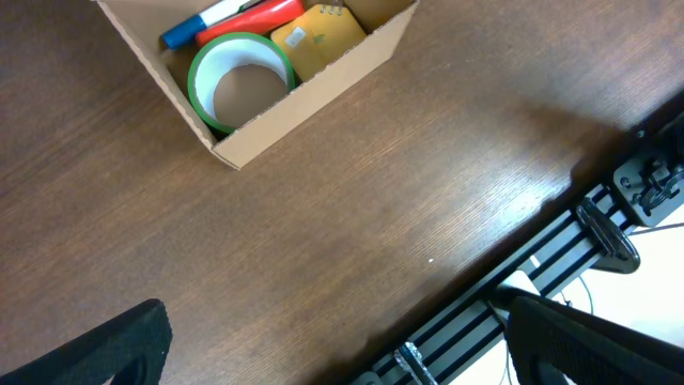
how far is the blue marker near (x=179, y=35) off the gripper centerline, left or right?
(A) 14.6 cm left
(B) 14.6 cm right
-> A
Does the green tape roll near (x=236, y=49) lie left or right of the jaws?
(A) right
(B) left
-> B
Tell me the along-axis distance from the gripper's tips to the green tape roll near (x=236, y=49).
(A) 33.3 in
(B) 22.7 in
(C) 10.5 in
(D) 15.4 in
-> C
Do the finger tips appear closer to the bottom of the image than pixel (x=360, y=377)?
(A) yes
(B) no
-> B
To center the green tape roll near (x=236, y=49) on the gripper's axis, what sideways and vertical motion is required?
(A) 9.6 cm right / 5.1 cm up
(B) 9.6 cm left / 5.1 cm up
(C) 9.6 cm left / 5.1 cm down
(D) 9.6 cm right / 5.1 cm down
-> B
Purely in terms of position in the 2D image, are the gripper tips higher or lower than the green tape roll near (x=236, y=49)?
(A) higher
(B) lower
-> B
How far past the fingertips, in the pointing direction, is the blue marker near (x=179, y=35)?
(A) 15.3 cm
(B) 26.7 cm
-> B
